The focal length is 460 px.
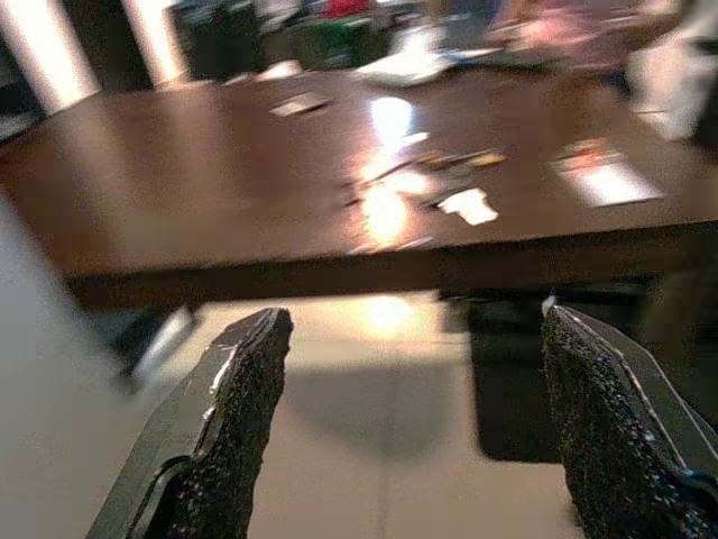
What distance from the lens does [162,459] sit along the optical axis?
2.58 inches

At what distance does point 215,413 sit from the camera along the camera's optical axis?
0.238 feet

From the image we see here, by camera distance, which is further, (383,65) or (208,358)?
(383,65)

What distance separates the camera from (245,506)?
0.080 metres

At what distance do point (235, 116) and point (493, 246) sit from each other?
602mm

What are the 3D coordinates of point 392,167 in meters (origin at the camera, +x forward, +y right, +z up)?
(0.589, 0.039, 0.128)

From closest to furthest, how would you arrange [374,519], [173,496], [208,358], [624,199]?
[173,496] → [208,358] → [624,199] → [374,519]

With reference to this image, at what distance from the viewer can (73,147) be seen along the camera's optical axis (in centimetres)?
79.6

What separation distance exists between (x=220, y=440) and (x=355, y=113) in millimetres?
783

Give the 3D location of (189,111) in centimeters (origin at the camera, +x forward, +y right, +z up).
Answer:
(88.1, -33.3, 30.1)

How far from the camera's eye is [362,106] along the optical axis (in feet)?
2.681

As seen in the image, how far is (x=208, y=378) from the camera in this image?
0.079m

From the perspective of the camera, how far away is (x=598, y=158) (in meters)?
0.540

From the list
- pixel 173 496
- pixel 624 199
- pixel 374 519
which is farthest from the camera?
pixel 374 519

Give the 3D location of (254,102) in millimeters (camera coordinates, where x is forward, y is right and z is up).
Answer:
(886, -209, 320)

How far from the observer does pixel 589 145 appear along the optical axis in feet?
1.888

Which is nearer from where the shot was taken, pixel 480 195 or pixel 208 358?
pixel 208 358

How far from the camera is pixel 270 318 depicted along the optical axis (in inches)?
4.06

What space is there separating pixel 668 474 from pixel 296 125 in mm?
784

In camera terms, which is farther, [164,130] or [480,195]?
[164,130]

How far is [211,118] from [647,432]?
2.905 feet

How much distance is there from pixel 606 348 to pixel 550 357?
0.067 feet

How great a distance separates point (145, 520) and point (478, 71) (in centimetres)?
96.3
